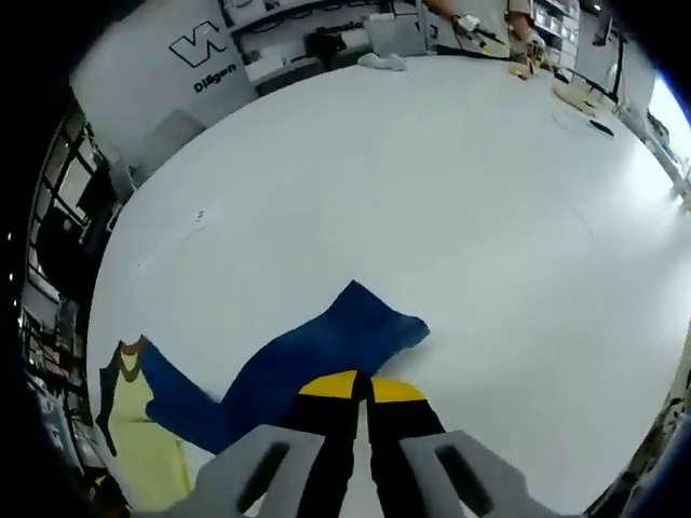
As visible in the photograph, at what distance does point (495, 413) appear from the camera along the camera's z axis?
0.123 meters

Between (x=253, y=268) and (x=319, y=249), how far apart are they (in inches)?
3.03

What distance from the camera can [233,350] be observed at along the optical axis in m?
0.188

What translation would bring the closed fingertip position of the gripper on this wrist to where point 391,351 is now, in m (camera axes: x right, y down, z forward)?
(0.010, -0.003, 0.011)

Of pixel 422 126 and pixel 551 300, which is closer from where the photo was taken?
pixel 551 300

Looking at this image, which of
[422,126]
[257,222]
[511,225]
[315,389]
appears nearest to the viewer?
[315,389]

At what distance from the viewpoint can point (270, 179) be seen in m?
0.294

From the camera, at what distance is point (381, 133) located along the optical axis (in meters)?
0.295

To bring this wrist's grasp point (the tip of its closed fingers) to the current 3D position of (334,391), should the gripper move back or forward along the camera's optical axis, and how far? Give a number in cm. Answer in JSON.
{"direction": "back", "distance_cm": 3.9}

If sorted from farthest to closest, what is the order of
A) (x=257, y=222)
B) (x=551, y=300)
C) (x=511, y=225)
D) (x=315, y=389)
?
1. (x=257, y=222)
2. (x=511, y=225)
3. (x=551, y=300)
4. (x=315, y=389)

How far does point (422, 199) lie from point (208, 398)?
0.302m

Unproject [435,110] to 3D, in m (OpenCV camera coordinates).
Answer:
(0.136, -0.281, 0.310)

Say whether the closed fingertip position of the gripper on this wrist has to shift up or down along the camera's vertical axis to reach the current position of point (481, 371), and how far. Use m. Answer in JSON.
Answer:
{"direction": "down", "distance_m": 0.021}

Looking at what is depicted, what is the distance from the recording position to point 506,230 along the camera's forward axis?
0.187 m

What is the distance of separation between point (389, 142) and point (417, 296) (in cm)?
22.2

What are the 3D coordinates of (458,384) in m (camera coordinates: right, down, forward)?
(0.074, 0.085, 0.141)

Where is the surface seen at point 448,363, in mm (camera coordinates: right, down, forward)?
(68, 69, 150)

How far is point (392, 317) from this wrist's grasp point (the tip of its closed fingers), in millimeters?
38

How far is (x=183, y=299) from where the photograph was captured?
231 mm

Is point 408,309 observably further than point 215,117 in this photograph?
No

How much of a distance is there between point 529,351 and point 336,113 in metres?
0.463

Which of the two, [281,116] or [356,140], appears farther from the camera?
[281,116]

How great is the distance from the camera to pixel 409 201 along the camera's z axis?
0.735 feet

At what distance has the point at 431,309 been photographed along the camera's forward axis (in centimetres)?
17.2

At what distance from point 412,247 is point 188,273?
11.28 inches

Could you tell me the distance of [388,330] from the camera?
14.8 centimetres

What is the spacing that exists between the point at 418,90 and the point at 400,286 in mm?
456
